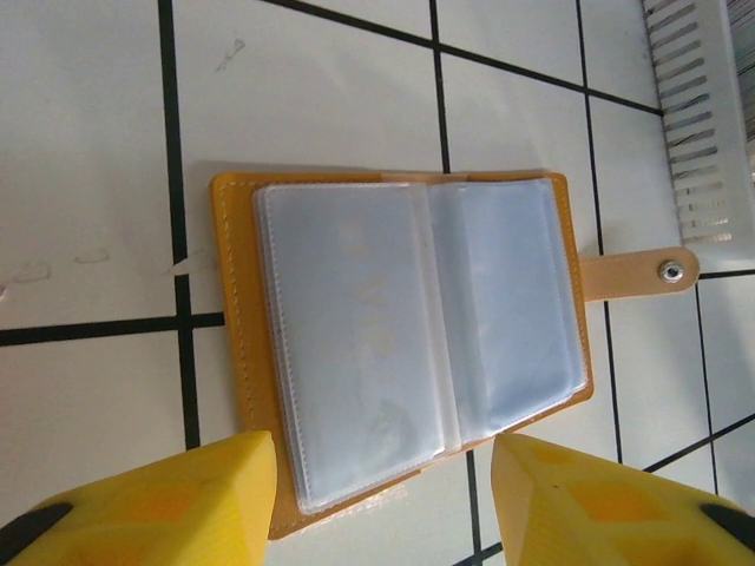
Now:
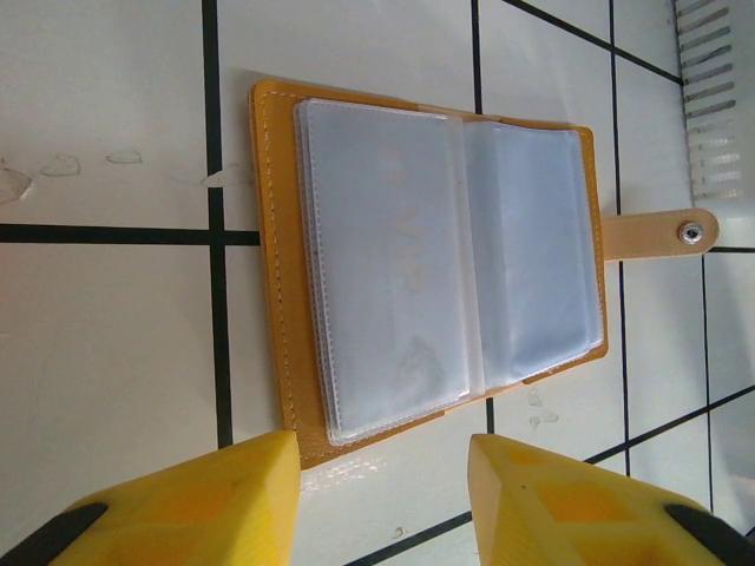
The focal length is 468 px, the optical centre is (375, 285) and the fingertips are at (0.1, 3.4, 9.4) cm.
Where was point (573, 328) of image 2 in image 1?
[554, 374]
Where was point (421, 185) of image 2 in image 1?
[385, 253]
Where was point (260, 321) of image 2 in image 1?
[229, 398]
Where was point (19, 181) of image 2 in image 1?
out of view
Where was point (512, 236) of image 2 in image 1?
[483, 290]
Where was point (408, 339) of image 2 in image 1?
[378, 403]
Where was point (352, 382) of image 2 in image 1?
[320, 452]
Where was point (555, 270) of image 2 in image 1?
[531, 319]
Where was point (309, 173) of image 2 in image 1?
[269, 256]
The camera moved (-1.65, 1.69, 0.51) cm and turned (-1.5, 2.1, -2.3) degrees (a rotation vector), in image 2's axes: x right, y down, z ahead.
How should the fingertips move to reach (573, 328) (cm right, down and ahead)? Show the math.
Same point in image 1: (554, 374)
Lens distortion: small
With the camera's turn undone = (554, 374) rotated by (1.5, -2.1, 2.3) degrees = (530, 367)
Shift in x = 530 − 573 = -43 px
Pixels from centre = 530 − 375 = 155 px
Depth = (focal length × move right − pixels from centre × move ahead) ÷ shift = (468 × (-1.65) − 155 × 0.51) ÷ (-43) = (-772.2 − 79.05) ÷ (-43) = -851.25 ÷ (-43) = 19.8 cm
Right of the camera = (x − centre x) × depth ÷ focal length = (573 − 375) × 19.8 ÷ 468 = 8.4 cm
Down from the camera = (y − centre y) × depth ÷ focal length = (328 − 285) × 19.8 ÷ 468 = 1.8 cm
From the fingertips = (right, down, depth) − fingertips = (8.4, 1.8, 19.8) − (0.1, 3.4, 9.4) = (8.3, -1.6, 10.4) cm
Is that point where the fingertips would close? no
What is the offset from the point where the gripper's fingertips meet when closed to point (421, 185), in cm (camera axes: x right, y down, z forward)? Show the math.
Same point in image 1: (385, 253)
Lens distortion: small
With the camera's turn undone = (385, 253) rotated by (1.5, -2.1, 2.3) degrees = (369, 241)
Shift in y = 241 − 185 = 56 px
Pixels from centre = 241 − 285 = -44 px
Depth = (focal length × move down − pixels from centre × move ahead) ÷ shift = (468 × 1.69 − (-44) × 0.51) ÷ 56 = (790.92 − (-22.44)) ÷ 56 = 813.36 ÷ 56 = 14.5 cm
Right of the camera = (x − centre x) × depth ÷ focal length = (421 − 375) × 14.5 ÷ 468 = 1.4 cm
Down from the camera = (y − centre y) × depth ÷ focal length = (185 − 285) × 14.5 ÷ 468 = -3.1 cm
From the fingertips = (right, down, depth) − fingertips = (1.4, -3.1, 14.5) − (0.1, 3.4, 9.4) = (1.3, -6.5, 5.1) cm
Is that point where the fingertips would close? no
